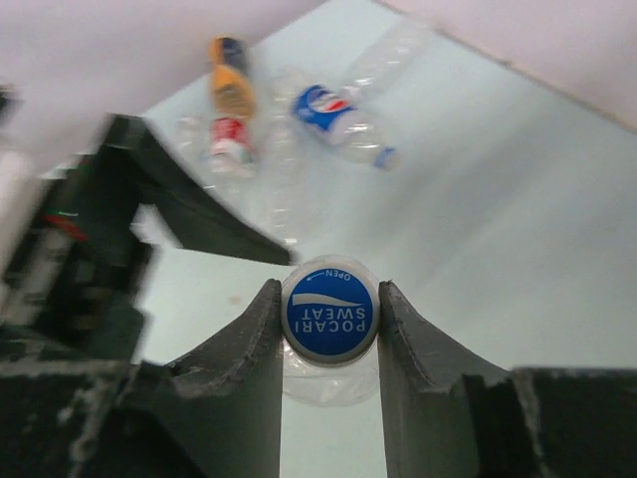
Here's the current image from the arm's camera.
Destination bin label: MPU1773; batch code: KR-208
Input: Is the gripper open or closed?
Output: The gripper is closed around a bottle with a blue-topped cap.
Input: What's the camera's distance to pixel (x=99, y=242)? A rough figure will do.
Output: That's 20 centimetres.
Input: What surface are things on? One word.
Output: Table
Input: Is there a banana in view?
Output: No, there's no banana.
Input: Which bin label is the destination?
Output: The destination bin label is MPU1773.
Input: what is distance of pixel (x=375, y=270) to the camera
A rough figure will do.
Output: Looks like 50 centimetres.
